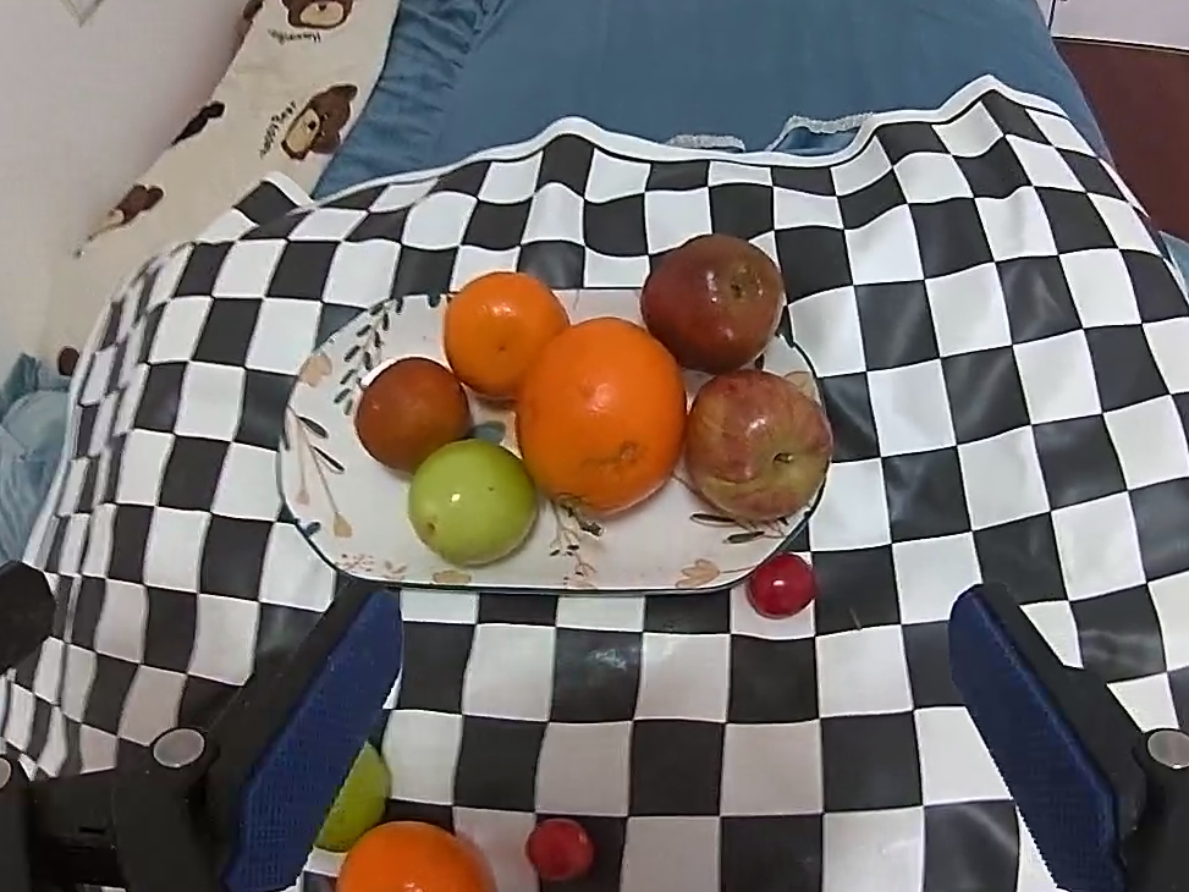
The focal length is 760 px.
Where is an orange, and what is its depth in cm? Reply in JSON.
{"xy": [599, 411], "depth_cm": 31.0}
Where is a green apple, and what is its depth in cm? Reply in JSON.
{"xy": [469, 500], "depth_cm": 30.8}
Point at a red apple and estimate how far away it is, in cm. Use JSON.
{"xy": [754, 433], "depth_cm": 31.2}
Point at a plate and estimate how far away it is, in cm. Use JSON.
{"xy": [341, 494], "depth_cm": 36.0}
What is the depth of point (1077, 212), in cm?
36.7
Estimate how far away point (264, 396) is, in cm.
37.6
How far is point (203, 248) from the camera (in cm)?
41.1
